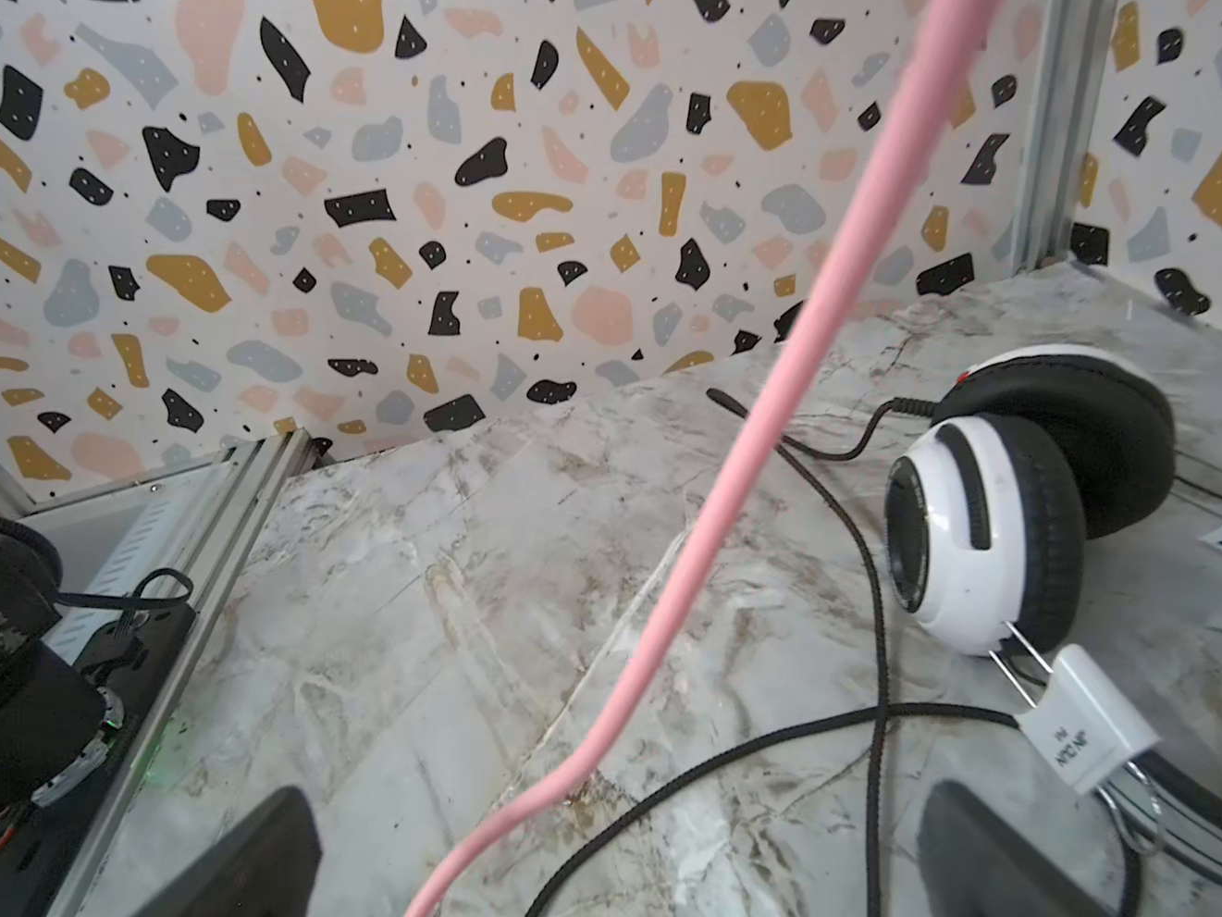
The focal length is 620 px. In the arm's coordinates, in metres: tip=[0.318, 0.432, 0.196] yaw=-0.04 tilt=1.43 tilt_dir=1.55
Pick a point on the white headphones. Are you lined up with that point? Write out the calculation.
White headphones: at (1043, 463)
Where the gripper would land if it went straight down: below the picture
Error right in the picture ≈ 0.158 m
Error up in the picture ≈ 0.147 m
Picture right, in the arm's axes = (cos(yaw), sin(yaw)) = (cos(-0.04), sin(-0.04)) = (0.999, -0.040)
Picture up, in the arm's axes = (-sin(yaw), cos(yaw)) = (0.040, 0.999)
Move = error right × picture right + error up × picture up = 0.158 × (0.999, -0.040) + 0.147 × (0.040, 0.999) = (0.164, 0.141) m
Goal = tip + move = (0.318, 0.432) + (0.164, 0.141) = (0.482, 0.573) m
Length of the move = √(0.164² + 0.141²) = 0.216 m
Lined up (within 0.02 m)? 0.216 ≥ 0.02, so no
